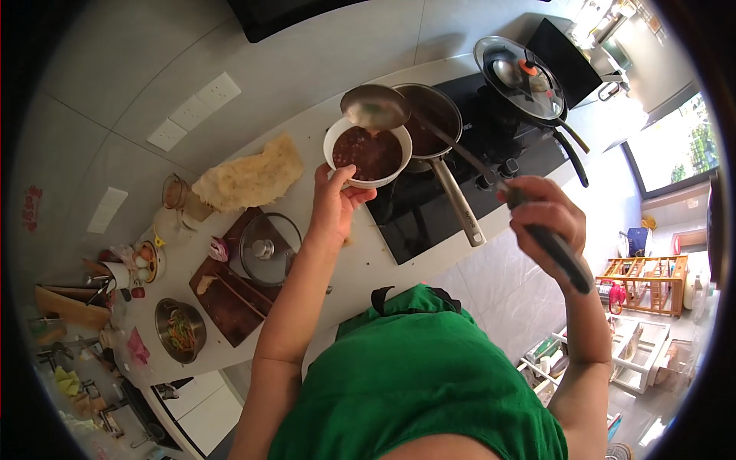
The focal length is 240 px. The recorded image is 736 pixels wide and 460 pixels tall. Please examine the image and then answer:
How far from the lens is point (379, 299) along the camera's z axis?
42.4 cm

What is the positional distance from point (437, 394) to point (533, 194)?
8.02 inches

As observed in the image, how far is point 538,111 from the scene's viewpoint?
496 millimetres

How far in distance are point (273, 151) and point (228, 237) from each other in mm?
277

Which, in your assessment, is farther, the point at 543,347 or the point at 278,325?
the point at 543,347

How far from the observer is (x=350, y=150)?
0.386m

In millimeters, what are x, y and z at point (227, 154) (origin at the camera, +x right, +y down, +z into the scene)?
(-433, -236, 616)

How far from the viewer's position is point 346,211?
38.4cm

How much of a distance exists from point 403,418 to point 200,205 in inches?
28.97

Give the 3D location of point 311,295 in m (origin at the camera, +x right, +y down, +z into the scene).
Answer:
(-0.078, 0.092, 0.314)

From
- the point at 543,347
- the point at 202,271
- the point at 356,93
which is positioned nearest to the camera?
the point at 356,93

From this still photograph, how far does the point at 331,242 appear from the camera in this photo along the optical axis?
1.095ft

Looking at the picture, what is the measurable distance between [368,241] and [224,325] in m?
0.499

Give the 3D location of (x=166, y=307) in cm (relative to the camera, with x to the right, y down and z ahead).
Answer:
(-65.8, 25.4, 53.3)

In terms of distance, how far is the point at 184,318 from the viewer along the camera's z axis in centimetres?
54.9

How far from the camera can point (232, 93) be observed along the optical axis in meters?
0.417

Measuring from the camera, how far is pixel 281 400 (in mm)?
201

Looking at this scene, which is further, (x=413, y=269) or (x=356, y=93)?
(x=413, y=269)

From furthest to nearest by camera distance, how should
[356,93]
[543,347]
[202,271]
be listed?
[543,347] → [202,271] → [356,93]

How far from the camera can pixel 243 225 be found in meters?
0.592

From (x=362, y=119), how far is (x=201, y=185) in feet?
1.526

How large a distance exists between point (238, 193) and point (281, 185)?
0.111 metres
